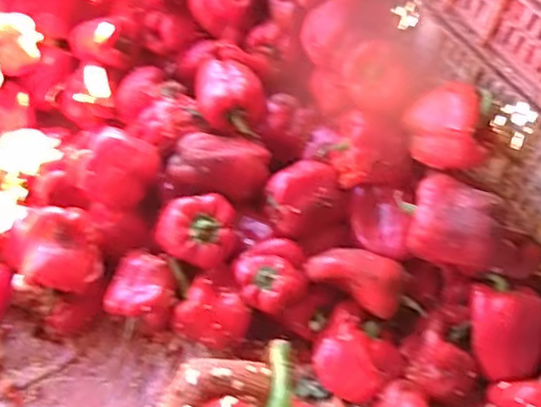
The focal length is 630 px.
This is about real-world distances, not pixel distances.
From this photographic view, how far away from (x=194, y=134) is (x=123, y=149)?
0.386 feet

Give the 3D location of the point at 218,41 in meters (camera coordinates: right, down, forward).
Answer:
(-0.080, -0.244, 0.922)

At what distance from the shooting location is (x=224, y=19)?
0.936m

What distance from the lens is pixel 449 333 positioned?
33.46 inches

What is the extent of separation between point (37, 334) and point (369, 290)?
17.35 inches

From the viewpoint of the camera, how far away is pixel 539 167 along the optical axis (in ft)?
2.601

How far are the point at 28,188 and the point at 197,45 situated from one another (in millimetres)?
328

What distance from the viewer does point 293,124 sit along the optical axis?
0.906 meters

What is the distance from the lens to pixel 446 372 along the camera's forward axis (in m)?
0.812

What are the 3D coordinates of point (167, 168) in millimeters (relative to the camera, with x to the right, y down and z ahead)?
(-145, -51, 869)

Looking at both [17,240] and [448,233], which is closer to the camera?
[448,233]

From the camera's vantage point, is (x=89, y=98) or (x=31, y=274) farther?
(x=89, y=98)

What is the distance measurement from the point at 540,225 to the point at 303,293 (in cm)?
31.2

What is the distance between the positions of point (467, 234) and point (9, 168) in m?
0.625

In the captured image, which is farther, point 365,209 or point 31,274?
point 365,209

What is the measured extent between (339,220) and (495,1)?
1.106 feet

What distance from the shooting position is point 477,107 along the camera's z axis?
764 mm

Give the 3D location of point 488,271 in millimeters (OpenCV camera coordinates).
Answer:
(261, 77, 816)

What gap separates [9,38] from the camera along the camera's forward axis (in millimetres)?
881

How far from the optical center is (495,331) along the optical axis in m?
0.793

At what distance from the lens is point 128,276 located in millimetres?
821
